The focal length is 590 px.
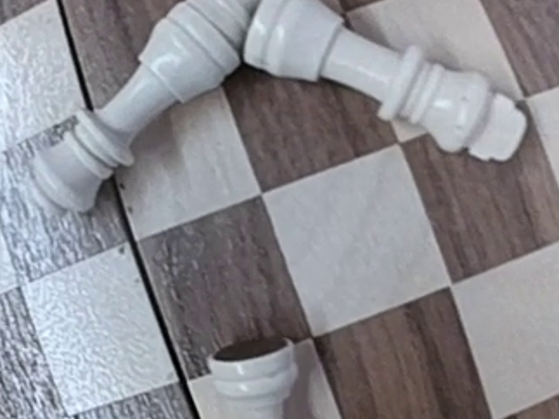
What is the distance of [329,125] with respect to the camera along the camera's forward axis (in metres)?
0.12

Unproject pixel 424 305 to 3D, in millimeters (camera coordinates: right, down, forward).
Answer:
(29, 19, 114)

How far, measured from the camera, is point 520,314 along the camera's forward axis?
113 millimetres

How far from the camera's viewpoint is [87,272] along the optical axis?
0.12m

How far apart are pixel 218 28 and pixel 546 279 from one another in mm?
82

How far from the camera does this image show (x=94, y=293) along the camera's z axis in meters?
0.12

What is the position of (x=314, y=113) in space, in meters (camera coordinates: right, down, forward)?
(0.007, -0.020, 0.119)

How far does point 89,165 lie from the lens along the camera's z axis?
0.354 ft

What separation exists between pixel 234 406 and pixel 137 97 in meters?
0.06

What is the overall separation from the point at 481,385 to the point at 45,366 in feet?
0.31

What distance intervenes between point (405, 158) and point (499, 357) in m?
0.04

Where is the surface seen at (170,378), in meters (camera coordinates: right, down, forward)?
(-0.023, 0.035, 0.116)

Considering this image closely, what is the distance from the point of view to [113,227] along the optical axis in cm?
12.0

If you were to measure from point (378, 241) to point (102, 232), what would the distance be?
0.06 meters

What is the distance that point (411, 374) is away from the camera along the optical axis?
11.3cm

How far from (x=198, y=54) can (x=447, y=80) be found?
46 mm

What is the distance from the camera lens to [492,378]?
0.11 m

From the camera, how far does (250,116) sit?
4.72 inches
